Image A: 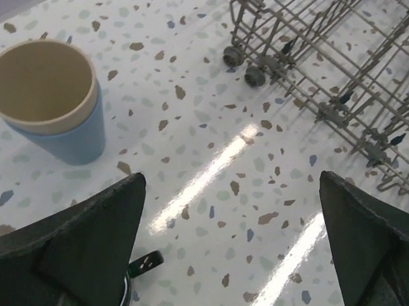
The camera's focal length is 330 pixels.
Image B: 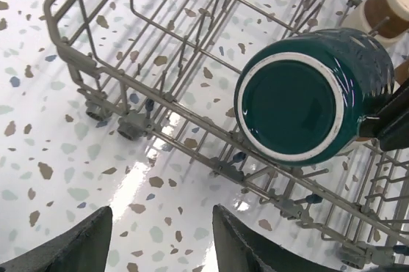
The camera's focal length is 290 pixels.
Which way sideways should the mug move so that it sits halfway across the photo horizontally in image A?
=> right
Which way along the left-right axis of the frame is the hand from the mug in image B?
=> left
